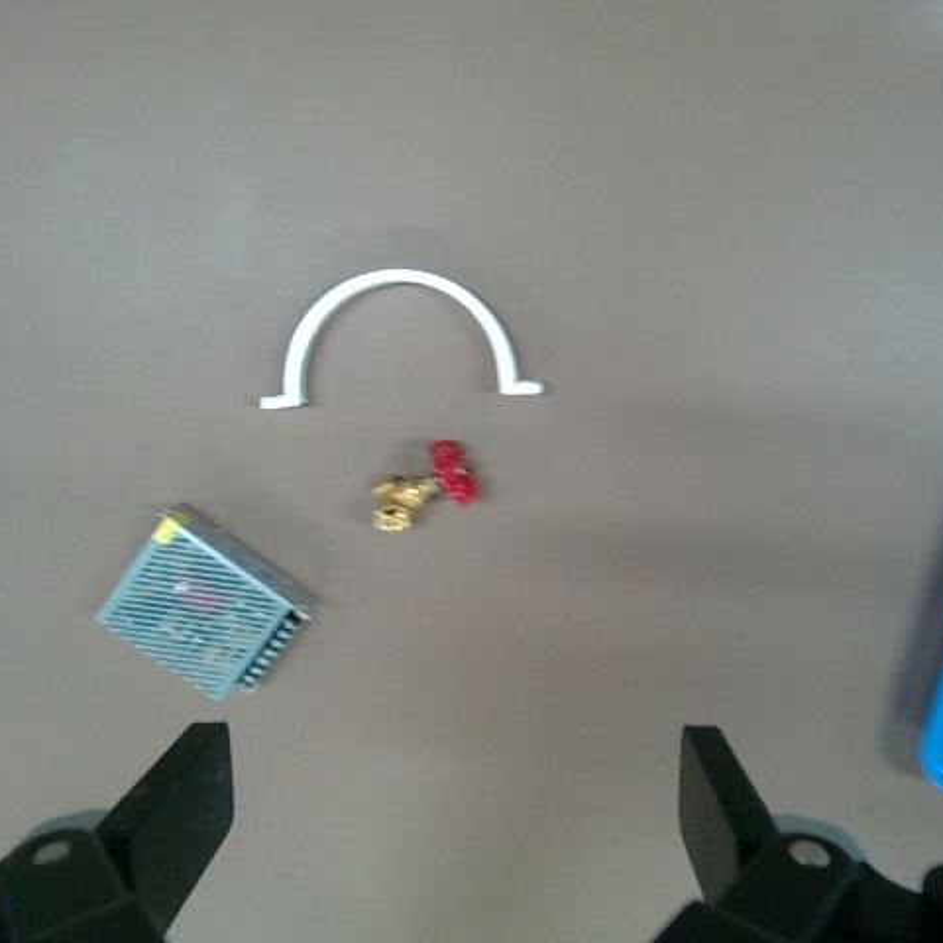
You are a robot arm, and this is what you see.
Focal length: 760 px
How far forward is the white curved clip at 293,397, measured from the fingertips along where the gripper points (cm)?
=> 39.5
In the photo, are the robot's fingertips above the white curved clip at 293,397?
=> no
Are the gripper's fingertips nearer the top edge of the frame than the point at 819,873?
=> yes
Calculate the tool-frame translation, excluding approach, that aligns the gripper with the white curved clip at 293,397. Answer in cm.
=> left: 14.2 and up: 8.7
